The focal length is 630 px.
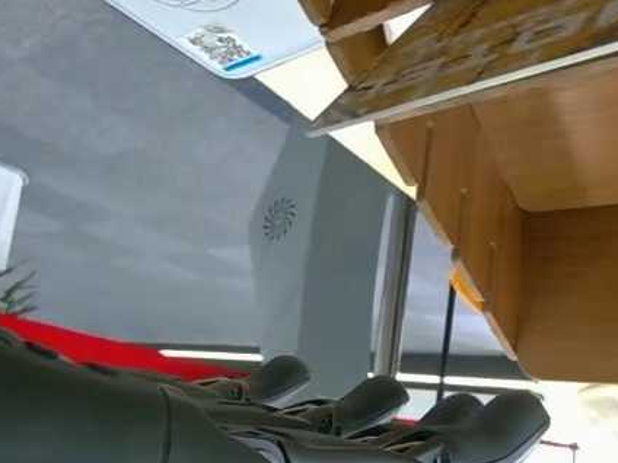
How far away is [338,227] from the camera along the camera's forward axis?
3.461ft

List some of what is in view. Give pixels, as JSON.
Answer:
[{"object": "key card", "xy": [538, 10]}]

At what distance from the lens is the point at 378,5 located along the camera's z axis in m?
0.141

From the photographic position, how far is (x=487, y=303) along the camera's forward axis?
0.203 m

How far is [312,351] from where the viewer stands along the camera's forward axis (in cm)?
101.0
